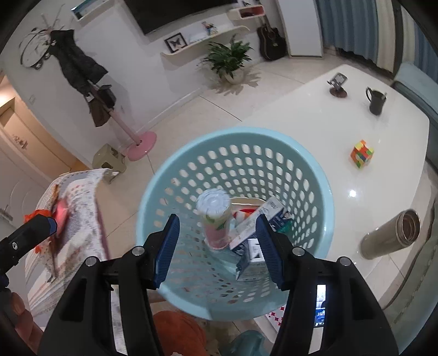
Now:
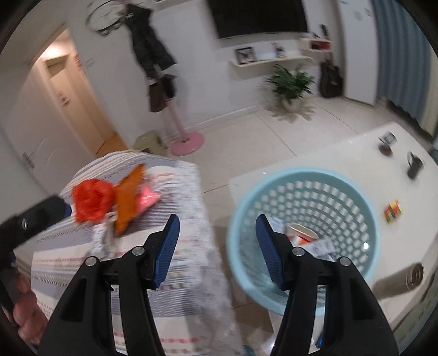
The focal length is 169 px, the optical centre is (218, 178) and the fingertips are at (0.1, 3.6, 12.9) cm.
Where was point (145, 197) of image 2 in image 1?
[59, 214]
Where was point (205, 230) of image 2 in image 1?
[95, 232]
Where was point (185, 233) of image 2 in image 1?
[81, 237]
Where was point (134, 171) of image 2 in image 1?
[54, 192]
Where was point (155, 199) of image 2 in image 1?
[66, 213]
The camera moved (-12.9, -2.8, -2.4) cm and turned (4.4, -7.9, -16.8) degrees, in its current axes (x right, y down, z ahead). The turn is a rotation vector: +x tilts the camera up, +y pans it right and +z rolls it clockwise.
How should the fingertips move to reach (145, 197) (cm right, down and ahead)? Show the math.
Same point in image 1: (59, 214)
Lens distortion: too large to triangulate
Depth by eye ≈ 22.3 cm
Right of the camera ≈ -10.3 cm
Down from the camera ≈ 2.7 cm
Offset = (right, down, depth) − fingertips = (-10.3, 2.7, 22.3) − (0.1, 3.6, 12.9) = (-10.4, -0.9, 9.4) cm
If I closed now, would that point be between the fingertips? no
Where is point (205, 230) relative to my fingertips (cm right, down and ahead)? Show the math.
Same point in image 1: (95, 232)
Lens distortion: too large to triangulate
Depth by eye ≈ 20.1 cm
Right of the camera ≈ -1.5 cm
Down from the camera ≈ 6.4 cm
Offset = (right, down, depth) − fingertips = (-1.5, 6.4, 20.1) − (0.1, 3.6, 12.9) = (-1.6, 2.8, 7.2) cm
If I closed now, would that point be between the fingertips? no
